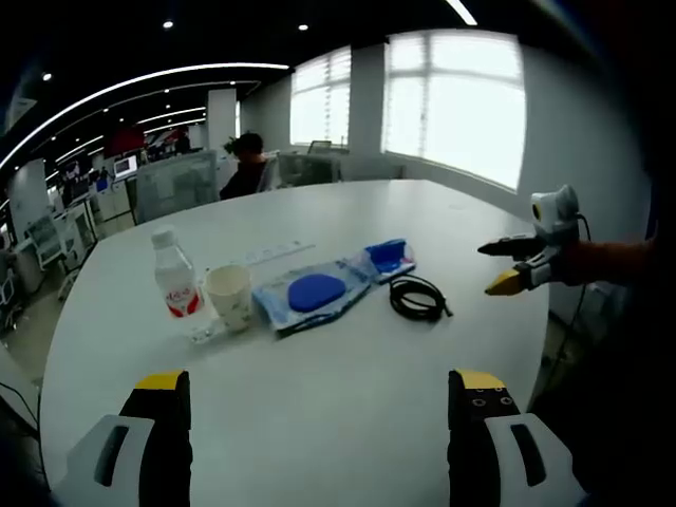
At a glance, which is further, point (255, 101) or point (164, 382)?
point (255, 101)

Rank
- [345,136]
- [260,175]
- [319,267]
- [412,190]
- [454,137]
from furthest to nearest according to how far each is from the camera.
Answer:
1. [345,136]
2. [454,137]
3. [260,175]
4. [412,190]
5. [319,267]

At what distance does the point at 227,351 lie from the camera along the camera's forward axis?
0.294m

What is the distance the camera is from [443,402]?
0.747 feet

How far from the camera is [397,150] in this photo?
8.505 ft

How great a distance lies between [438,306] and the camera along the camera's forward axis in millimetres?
367

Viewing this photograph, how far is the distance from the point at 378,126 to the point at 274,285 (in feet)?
10.148

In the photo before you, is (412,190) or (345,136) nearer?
(412,190)

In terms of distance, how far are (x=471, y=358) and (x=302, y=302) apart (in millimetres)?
295

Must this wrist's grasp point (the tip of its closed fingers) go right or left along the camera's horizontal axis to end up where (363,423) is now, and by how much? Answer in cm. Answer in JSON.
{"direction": "right", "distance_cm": 4.2}

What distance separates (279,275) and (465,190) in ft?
7.550

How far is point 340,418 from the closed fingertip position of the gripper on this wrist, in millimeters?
160

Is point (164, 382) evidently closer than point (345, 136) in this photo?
Yes

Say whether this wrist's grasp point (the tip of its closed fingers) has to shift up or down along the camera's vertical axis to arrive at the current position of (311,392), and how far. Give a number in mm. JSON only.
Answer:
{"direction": "down", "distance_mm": 107}

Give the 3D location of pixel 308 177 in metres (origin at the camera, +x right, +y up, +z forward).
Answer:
(-0.163, 0.687, 1.637)

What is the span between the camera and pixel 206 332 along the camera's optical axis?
298 mm

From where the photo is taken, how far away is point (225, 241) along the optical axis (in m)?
0.593

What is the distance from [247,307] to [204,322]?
71 mm

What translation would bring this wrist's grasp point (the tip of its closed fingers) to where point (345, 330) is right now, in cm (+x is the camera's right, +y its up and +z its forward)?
(2.7, -4.8, 21.7)

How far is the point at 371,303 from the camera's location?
0.394 metres

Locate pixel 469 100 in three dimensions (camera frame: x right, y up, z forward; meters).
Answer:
(1.462, 1.742, 1.517)

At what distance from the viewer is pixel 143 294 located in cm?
38.0

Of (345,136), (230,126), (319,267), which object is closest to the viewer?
(319,267)

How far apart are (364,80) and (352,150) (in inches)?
47.14

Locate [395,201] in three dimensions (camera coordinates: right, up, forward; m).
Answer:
(0.297, 0.299, 0.962)

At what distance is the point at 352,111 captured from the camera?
288.9 cm

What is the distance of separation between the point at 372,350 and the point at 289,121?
5.118 metres
